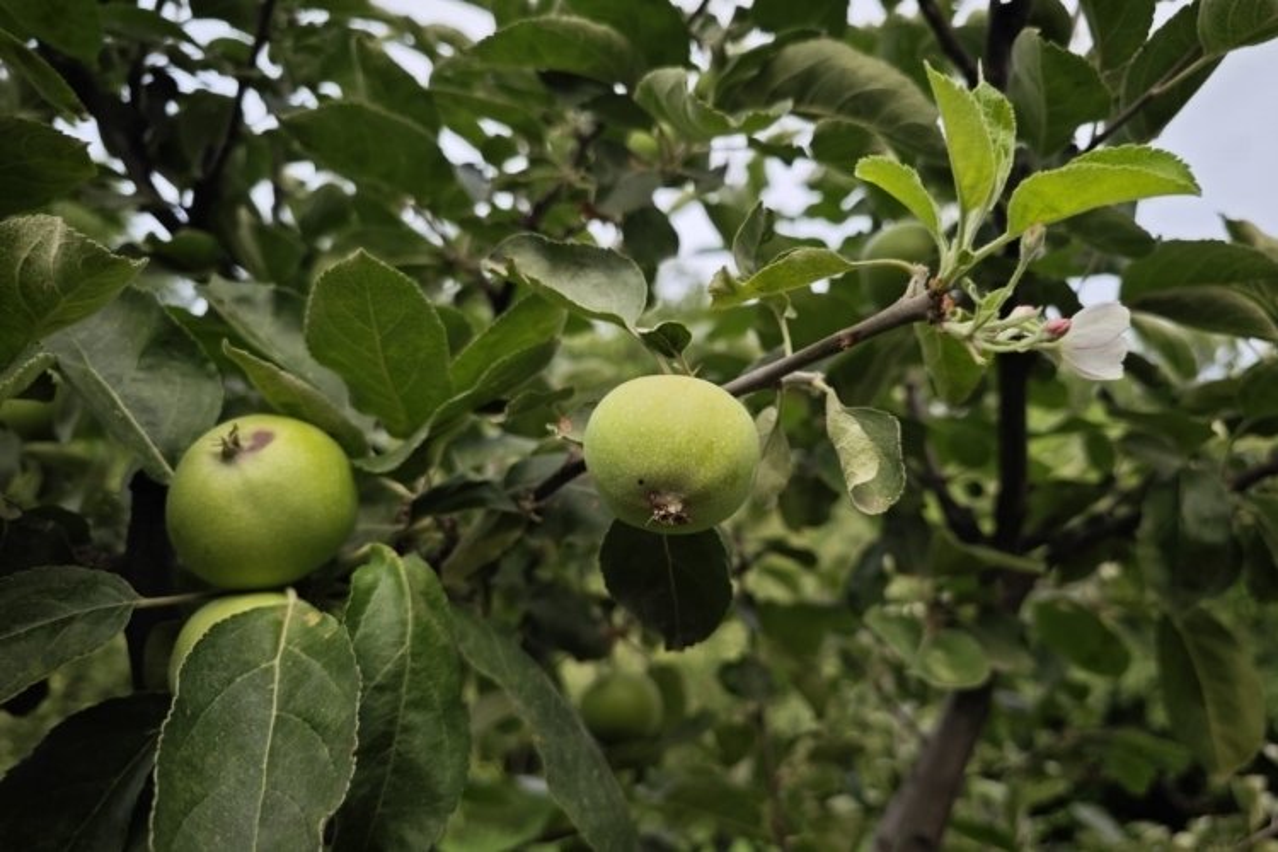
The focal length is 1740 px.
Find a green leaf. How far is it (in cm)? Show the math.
Location: (835, 91)
Opposite edges: (735, 63), (936, 118)
Span in the image = √((936 − 735)² + (118 − 63)²) = 208 px
Real span ≈ 7.7 cm
Depth = focal length × real span / span in the image = 1740 × 7.7 / 208 = 64.4 cm
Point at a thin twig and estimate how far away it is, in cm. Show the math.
Location: (776, 372)
Opposite edges: (530, 495), (936, 293)
Span in the image = √((936 − 530)² + (495 − 293)²) = 453 px
Real span ≈ 12.9 cm
Depth = focal length × real span / span in the image = 1740 × 12.9 / 453 = 49.5 cm
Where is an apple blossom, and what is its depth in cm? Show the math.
Location: (1094, 341)
Opposite edges: (1079, 374), (1113, 302)
Span in the image = √((1113 − 1079)² + (374 − 302)²) = 80 px
Real span ≈ 2.2 cm
Depth = focal length × real span / span in the image = 1740 × 2.2 / 80 = 47.9 cm
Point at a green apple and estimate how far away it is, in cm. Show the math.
Location: (259, 503)
Opposite edges: (172, 541), (350, 464)
Span in the image = √((350 − 172)² + (541 − 464)²) = 194 px
Real span ≈ 5.8 cm
Depth = focal length × real span / span in the image = 1740 × 5.8 / 194 = 52.0 cm
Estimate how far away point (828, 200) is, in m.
0.843
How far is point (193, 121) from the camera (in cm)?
73.0
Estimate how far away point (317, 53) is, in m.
0.770
